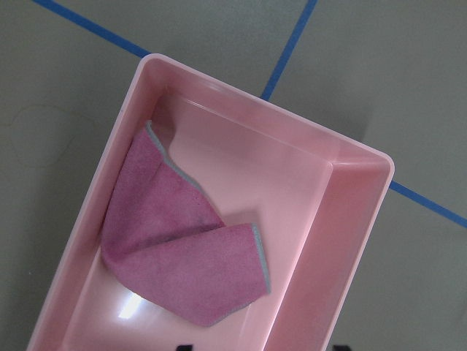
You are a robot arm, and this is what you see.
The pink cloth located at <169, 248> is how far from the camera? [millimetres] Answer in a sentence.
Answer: Looking through the camera, the pink cloth located at <169, 248> is about 356 mm away.
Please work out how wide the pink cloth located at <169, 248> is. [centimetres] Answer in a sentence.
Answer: The true width of the pink cloth located at <169, 248> is 12.1 cm.
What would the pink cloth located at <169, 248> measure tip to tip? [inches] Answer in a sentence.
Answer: The estimate for the length of the pink cloth located at <169, 248> is 7.8 in.
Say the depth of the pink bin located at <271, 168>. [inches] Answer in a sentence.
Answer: The estimated depth of the pink bin located at <271, 168> from the camera is 15.6 in.
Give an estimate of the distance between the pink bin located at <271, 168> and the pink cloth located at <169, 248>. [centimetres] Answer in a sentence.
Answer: The Euclidean distance from the pink bin located at <271, 168> to the pink cloth located at <169, 248> measures 14.6 cm.
